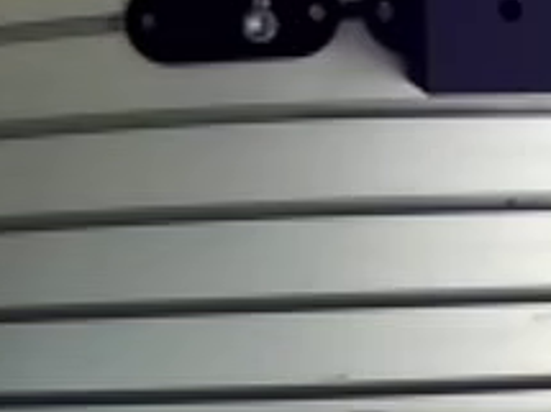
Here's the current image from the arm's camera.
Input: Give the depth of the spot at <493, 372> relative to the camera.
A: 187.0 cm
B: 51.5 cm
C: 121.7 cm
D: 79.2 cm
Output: B
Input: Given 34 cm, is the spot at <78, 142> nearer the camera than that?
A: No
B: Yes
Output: A
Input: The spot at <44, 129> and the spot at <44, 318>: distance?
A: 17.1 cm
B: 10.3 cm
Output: B
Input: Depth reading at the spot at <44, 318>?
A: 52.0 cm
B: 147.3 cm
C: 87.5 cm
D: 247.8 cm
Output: A
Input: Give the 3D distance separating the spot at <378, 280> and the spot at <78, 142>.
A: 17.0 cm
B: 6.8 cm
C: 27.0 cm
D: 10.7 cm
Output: A
